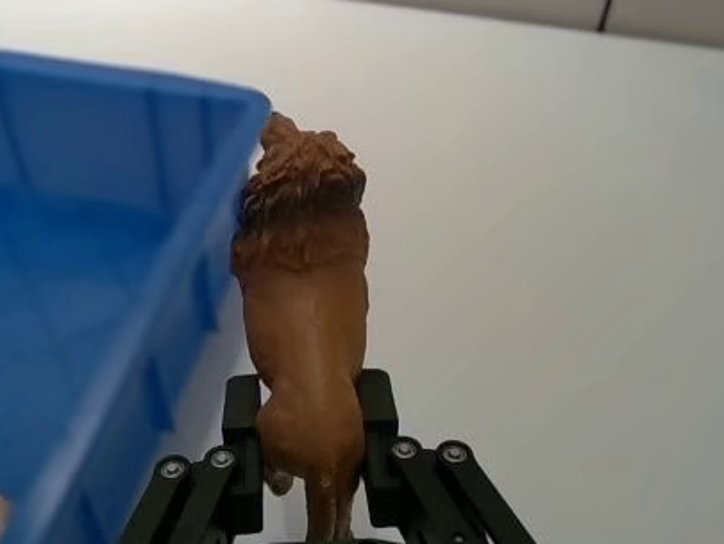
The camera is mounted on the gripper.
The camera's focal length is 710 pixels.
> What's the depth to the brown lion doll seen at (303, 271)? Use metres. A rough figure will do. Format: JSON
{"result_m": 0.17}
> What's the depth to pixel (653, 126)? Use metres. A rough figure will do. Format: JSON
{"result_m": 0.41}
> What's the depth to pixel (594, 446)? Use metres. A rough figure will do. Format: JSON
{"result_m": 0.26}
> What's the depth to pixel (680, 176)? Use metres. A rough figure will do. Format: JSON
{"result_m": 0.38}
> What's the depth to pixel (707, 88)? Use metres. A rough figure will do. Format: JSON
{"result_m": 0.43}
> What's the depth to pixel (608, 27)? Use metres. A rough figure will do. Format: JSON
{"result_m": 0.49}
